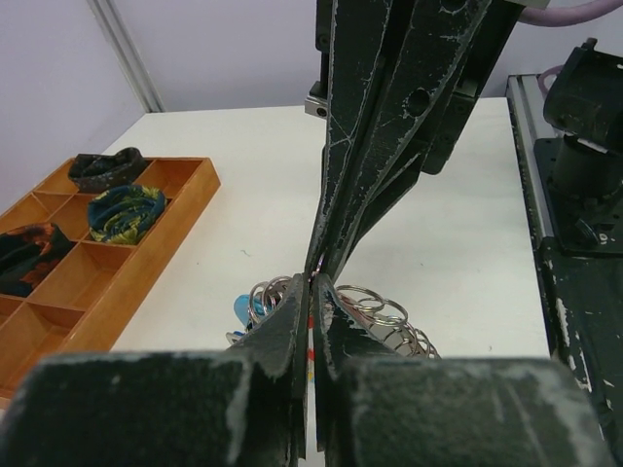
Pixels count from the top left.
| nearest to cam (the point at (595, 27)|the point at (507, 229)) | point at (507, 229) |
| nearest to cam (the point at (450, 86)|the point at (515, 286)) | point at (450, 86) |
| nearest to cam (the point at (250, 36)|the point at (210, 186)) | point at (210, 186) |
